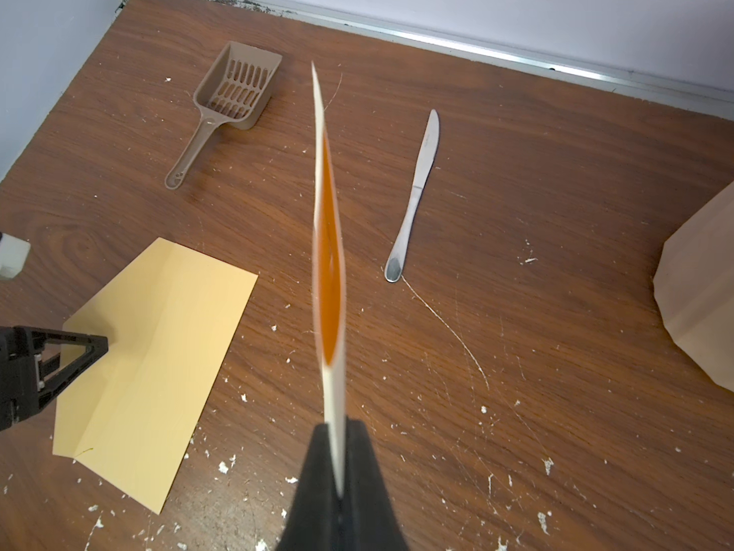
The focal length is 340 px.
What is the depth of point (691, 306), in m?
0.27
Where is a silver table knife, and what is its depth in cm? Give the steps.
Pixel: (430, 140)
Edges: (390, 281), (437, 115)
Size in the image = √((437 − 390)² + (281 − 115)²) = 173 px
Real size ≈ 20.4 cm
Depth = focal length × real size / size in the image = 340 × 20.4 / 173 = 40.1 cm
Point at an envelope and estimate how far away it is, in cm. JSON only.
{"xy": [166, 313], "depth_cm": 38.2}
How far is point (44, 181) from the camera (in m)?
0.49
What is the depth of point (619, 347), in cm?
30.6
